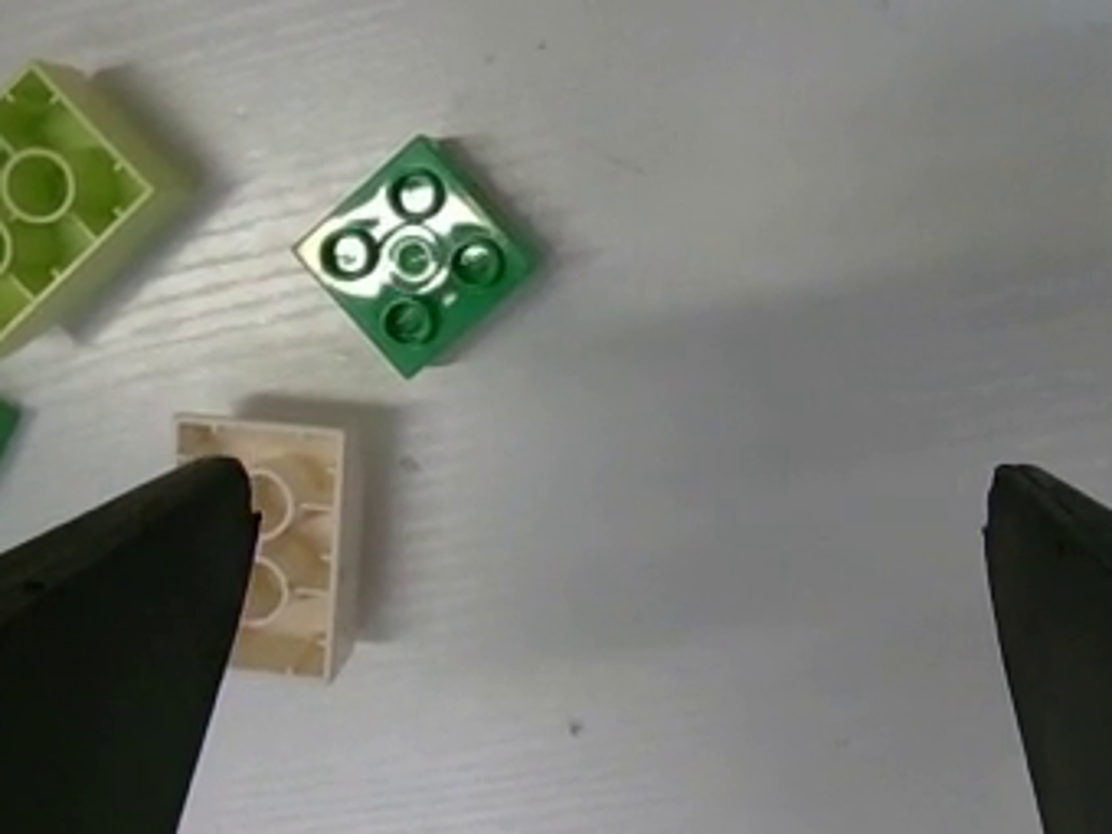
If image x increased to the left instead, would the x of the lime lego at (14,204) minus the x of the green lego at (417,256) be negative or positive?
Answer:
positive
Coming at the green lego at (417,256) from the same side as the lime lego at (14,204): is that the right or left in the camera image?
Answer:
left
